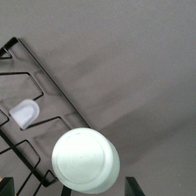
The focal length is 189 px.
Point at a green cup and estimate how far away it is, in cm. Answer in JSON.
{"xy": [85, 160], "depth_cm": 16.2}
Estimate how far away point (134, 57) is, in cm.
29.8
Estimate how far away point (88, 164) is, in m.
0.162
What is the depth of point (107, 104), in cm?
31.5
